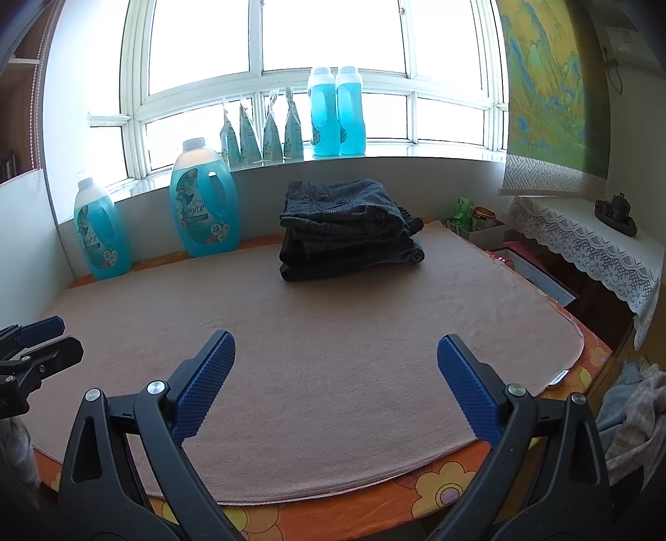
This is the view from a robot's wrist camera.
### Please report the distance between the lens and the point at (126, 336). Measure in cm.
Approximately 31.0 centimetres

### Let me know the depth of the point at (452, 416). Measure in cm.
Approximately 20.1 centimetres

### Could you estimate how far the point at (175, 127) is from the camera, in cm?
Approximately 105.6 centimetres

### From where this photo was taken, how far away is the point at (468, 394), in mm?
Approximately 78 millimetres

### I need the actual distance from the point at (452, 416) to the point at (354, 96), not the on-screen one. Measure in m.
Approximately 0.729 metres

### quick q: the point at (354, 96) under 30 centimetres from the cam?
No

